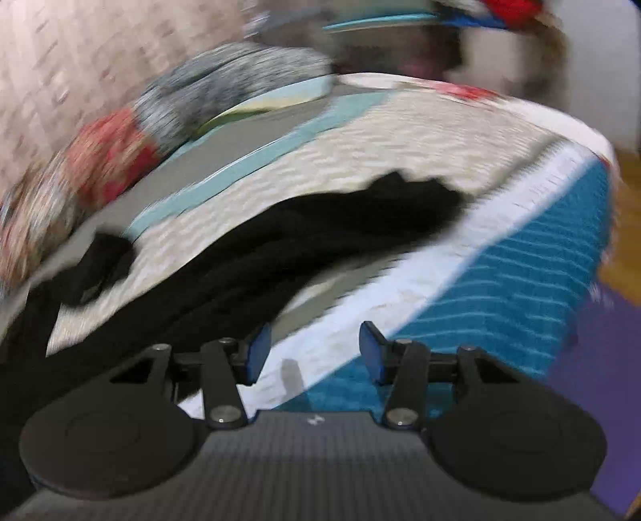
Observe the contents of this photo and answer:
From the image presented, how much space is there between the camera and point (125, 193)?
612 millimetres

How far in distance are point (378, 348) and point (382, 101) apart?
0.463 metres

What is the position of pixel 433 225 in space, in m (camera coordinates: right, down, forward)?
(0.090, -0.024, 0.213)

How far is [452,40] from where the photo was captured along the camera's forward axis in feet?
1.550

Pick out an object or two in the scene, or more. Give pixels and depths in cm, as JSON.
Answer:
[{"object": "cream zigzag bedspread", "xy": [421, 132], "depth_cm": 33.4}, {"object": "patterned pillows", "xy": [100, 160], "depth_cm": 56.1}]

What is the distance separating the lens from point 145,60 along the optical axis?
956mm

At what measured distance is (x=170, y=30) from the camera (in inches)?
36.77

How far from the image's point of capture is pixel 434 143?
1.010 ft

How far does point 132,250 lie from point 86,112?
1114 millimetres

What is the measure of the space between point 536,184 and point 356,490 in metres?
0.281

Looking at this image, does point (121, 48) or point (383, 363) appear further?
point (121, 48)

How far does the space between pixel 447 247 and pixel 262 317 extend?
0.456 feet

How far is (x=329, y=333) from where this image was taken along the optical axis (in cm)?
18.8

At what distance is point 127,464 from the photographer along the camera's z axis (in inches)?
1.41

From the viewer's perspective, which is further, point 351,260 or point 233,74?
point 233,74

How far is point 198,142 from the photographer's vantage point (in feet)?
2.130

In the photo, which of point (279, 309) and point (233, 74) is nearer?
point (279, 309)

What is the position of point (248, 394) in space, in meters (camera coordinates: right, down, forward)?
(-0.042, 0.089, 0.178)
